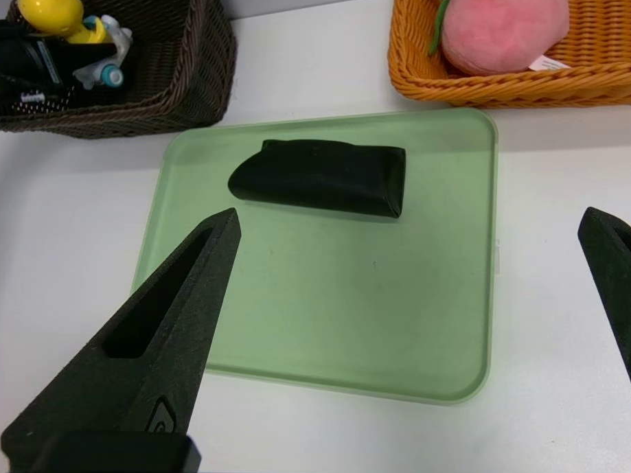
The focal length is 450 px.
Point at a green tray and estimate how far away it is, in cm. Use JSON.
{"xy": [355, 315], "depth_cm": 41.0}
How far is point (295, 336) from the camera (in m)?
0.42
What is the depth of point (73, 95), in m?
0.53
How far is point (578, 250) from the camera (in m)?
0.37
